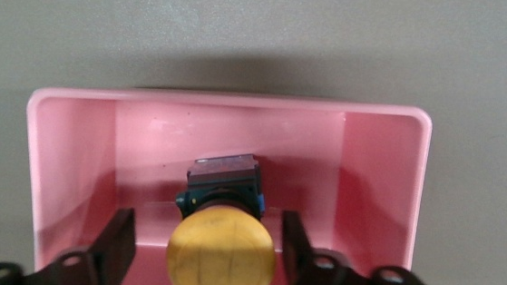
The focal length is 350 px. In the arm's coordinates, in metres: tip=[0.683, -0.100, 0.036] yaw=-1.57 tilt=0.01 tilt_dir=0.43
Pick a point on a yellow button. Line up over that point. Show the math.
Yellow button: at (219, 250)
Where the gripper would land: (210, 227)
Error right in the image ≈ 0.006 m
Error up in the image ≈ 0.012 m, ignoring height (the point only appears below the landing spot because of the viewpoint)
Image right, in the arm's axes = (cos(yaw), sin(yaw)) = (cos(-1.57), sin(-1.57)) = (0.001, -1.000)
Image up, in the arm's axes = (-sin(yaw), cos(yaw)) = (1.000, 0.001)
Move = error right · image right + error up · image up = 0.006 · (0.001, -1.000) + 0.012 · (1.000, 0.001) = (0.012, -0.006) m
Target = tip + move = (0.683, -0.100) + (0.012, -0.006) = (0.695, -0.106) m
Distance to move = √(0.012² + (-0.006)²) = 0.013 m
Lined up already (within 0.02 m)? 0.013 < 0.02, so yes
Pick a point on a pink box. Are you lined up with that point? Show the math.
Pink box: at (343, 163)
Where the gripper would land: (210, 227)
Error right in the image ≈ 0.074 m
Error up in the image ≈ 0.019 m
Image right, in the arm's axes = (cos(yaw), sin(yaw)) = (cos(-1.57), sin(-1.57)) = (0.001, -1.000)
Image up, in the arm's axes = (-sin(yaw), cos(yaw)) = (1.000, 0.001)
Move = error right · image right + error up · image up = 0.074 · (0.001, -1.000) + 0.019 · (1.000, 0.001) = (0.019, -0.074) m
Target = tip + move = (0.683, -0.100) + (0.019, -0.074) = (0.702, -0.174) m
Distance to move = √(0.019² + (-0.074)²) = 0.076 m
Lined up (within 0.02 m)? 0.076 ≥ 0.02, so no
